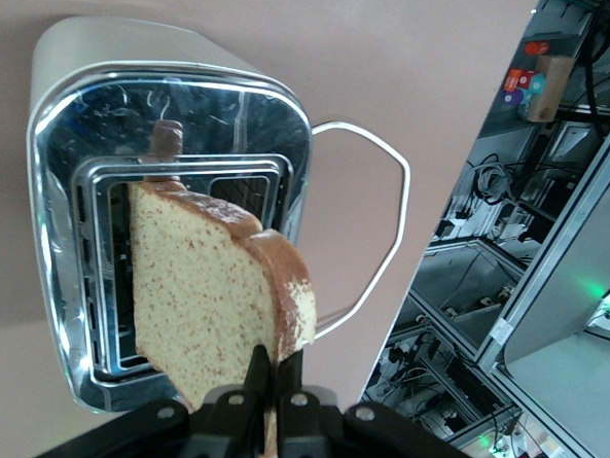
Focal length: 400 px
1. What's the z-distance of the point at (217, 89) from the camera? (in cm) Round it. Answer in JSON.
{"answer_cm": 20}
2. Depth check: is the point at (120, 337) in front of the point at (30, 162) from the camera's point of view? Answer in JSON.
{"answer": false}
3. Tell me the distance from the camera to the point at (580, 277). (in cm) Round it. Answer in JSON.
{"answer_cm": 125}
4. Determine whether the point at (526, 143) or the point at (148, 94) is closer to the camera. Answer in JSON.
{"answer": "point at (148, 94)"}
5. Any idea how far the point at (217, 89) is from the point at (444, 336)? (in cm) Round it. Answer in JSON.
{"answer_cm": 149}
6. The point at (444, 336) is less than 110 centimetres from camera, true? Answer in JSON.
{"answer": false}
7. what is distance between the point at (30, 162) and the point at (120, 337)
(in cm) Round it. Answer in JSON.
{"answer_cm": 13}
